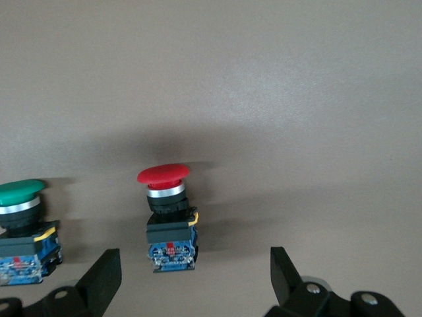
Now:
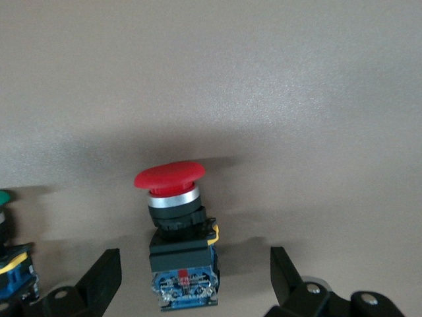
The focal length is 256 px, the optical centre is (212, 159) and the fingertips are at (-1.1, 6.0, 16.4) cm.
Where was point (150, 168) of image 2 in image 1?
[149, 168]
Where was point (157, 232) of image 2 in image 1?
[153, 215]
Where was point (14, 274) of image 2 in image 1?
[46, 242]
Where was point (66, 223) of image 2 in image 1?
[84, 206]
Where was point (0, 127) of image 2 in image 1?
[35, 131]
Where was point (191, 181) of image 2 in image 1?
[179, 179]
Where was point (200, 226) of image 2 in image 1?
[184, 212]
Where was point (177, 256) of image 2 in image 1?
[166, 232]
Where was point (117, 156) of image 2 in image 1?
[125, 157]
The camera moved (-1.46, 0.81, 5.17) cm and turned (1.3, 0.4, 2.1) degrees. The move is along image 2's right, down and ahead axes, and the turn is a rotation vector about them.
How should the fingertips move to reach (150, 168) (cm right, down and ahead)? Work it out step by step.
Match in image 1: (149, 168)
Lens distortion: small
With the camera's turn undone = (149, 168) rotated by (-1.3, -0.4, -2.1) degrees = (148, 176)
Parallax in y = 176 − 168 = 8 px, too small to triangulate
Depth ≈ 15.1 cm
Right of the camera = (x − centre x) × depth / focal length = (150 − 212) × 15.1 / 256 = -3.7 cm
Down from the camera = (y − centre y) × depth / focal length = (168 − 159) × 15.1 / 256 = 0.5 cm
Offset = (right, down, depth) − fingertips = (-3.7, 0.5, 15.1) − (-1.1, 6.0, 16.4) = (-2.6, -5.5, -1.3) cm
Is that point where the fingertips would close? no
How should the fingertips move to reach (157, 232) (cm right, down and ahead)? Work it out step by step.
Match in image 1: (153, 215)
Lens distortion: small
With the camera's turn undone = (153, 215) rotated by (-1.3, -0.4, -2.1) degrees = (153, 223)
Parallax in y = 223 − 232 = -9 px, too small to triangulate
Depth ≈ 15.5 cm
Right of the camera = (x − centre x) × depth / focal length = (157 − 212) × 15.5 / 256 = -3.3 cm
Down from the camera = (y − centre y) × depth / focal length = (232 − 159) × 15.5 / 256 = 4.4 cm
Offset = (right, down, depth) − fingertips = (-3.3, 4.4, 15.5) − (-1.1, 6.0, 16.4) = (-2.2, -1.6, -0.9) cm
Is that point where the fingertips would close? maybe
